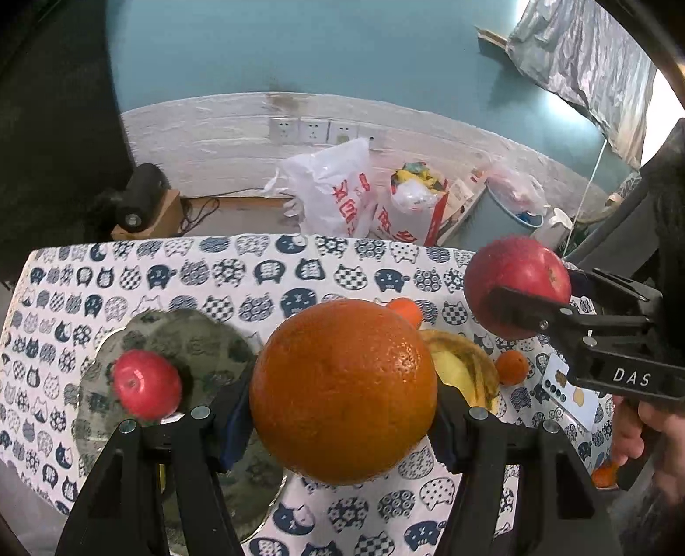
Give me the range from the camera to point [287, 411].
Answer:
6.4 centimeters
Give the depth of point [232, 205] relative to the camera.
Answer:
87.4 centimeters
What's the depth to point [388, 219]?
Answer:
74.4 centimeters
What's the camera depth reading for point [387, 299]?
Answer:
32.5 centimeters
